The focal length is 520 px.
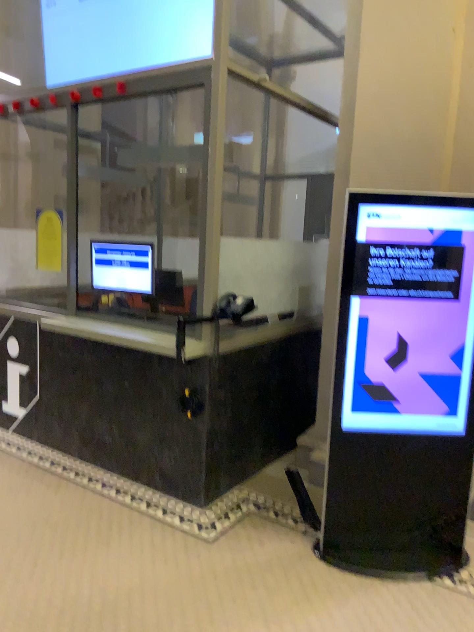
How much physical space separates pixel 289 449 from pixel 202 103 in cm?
244

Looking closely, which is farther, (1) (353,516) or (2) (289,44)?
(2) (289,44)

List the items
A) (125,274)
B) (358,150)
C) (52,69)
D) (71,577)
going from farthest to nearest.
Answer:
1. (52,69)
2. (125,274)
3. (358,150)
4. (71,577)

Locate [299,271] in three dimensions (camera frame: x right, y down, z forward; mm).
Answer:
(474, -284, 3969)

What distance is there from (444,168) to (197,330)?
1653mm

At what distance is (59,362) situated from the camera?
12.2 ft

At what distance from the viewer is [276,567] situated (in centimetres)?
256

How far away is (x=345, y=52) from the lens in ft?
10.1

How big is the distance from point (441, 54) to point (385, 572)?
2.72m

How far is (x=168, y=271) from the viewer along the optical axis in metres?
4.77

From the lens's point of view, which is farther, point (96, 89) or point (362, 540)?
point (96, 89)

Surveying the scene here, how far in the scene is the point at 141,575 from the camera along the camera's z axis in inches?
96.6

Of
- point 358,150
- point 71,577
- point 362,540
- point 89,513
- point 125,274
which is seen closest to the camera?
point 71,577

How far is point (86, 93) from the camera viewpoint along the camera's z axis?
333 cm

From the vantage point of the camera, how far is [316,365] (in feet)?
12.1

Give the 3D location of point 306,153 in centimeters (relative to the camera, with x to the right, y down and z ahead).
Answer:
(54, -119, 400)

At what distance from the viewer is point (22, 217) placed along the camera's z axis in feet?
15.2

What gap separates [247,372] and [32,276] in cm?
236

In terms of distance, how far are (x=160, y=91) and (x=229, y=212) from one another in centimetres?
102

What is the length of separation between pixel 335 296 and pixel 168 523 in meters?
1.55

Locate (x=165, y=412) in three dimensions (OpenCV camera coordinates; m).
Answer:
(-0.43, 0.62, 3.17)

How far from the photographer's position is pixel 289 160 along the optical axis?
3.97m

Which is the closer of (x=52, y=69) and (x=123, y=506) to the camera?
(x=123, y=506)
